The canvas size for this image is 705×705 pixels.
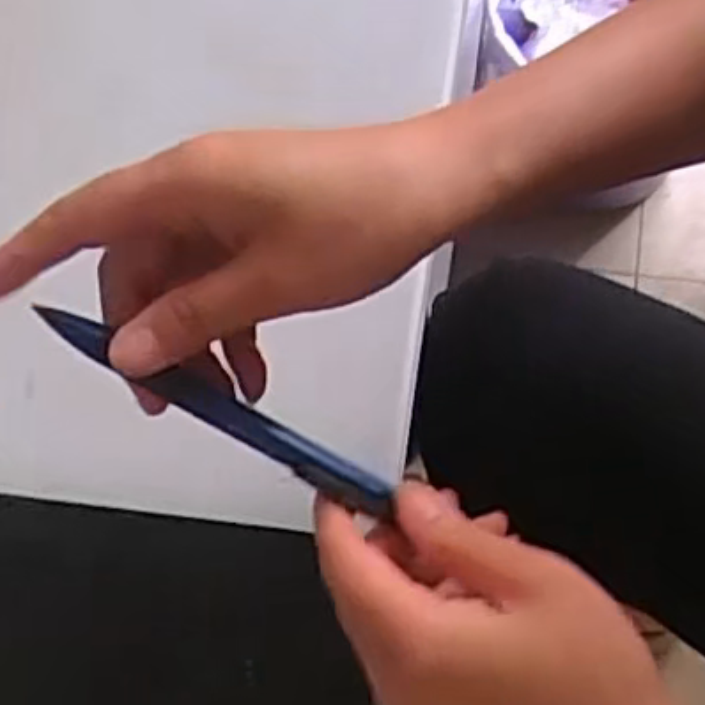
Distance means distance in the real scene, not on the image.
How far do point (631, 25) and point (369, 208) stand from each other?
0.385 feet

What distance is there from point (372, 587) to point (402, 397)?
0.17m

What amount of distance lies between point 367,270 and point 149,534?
22.6cm

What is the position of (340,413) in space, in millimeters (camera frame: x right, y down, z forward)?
(-5, 28, 474)

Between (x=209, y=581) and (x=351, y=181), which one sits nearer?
(x=351, y=181)

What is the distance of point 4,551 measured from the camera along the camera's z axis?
1.616 feet

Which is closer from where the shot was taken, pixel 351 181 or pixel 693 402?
pixel 351 181

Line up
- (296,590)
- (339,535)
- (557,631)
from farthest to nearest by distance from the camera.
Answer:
1. (296,590)
2. (339,535)
3. (557,631)

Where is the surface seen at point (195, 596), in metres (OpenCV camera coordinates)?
(-0.071, 0.111, 0.480)

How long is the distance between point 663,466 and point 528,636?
21.1 centimetres

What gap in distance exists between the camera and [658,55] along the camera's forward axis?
1.113 feet

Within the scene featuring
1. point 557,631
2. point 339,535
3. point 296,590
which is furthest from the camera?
point 296,590

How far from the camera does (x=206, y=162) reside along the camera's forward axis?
30.4 centimetres

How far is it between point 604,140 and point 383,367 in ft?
0.57

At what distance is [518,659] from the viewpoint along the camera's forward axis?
0.29 metres

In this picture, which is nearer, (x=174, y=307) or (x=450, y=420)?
(x=174, y=307)

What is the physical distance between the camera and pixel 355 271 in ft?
1.01

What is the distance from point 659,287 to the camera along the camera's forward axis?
963 millimetres

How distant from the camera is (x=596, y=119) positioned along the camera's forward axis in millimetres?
330

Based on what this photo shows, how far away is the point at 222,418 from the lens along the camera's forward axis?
332 mm

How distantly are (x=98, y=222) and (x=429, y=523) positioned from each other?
0.14 meters

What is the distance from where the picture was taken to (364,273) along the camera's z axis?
31.1 cm

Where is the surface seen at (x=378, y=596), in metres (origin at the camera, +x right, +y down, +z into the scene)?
(0.008, 0.072, 0.310)
